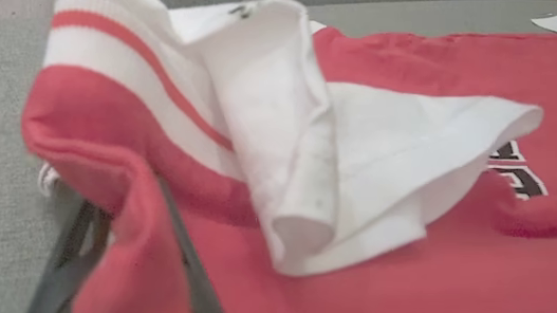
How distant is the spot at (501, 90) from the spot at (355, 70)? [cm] ~7.5 cm.
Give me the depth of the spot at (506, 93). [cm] ~30.4 cm.
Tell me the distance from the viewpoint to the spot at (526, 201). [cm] ~21.9 cm.
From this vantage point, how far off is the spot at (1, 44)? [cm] ~27.5 cm.
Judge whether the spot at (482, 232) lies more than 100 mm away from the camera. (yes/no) Yes.
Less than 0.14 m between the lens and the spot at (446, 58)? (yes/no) No.
